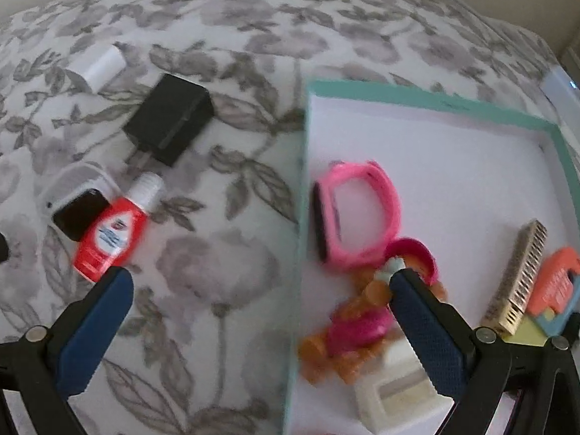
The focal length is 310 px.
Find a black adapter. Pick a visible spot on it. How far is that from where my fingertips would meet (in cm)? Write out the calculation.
Where the fingertips would meet: pixel (260, 263), depth ≈ 12.9 cm
Black adapter: pixel (176, 109), depth ≈ 18.6 cm
Ahead = object depth - fingertip depth = 18.6 - 12.9 = 5.7 cm
Right of the fingertips ≈ -5.2 cm
Down from the fingertips ≈ -8.0 cm
Total distance = √(ahead² + right² + down²) = √(5.7² + (-5.2)² + (-8.0)²) = 11.1 cm
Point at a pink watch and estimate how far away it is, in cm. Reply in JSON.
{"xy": [334, 255], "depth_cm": 14.5}
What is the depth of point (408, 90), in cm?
18.4
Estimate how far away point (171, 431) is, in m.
0.12
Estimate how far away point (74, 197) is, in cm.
15.6
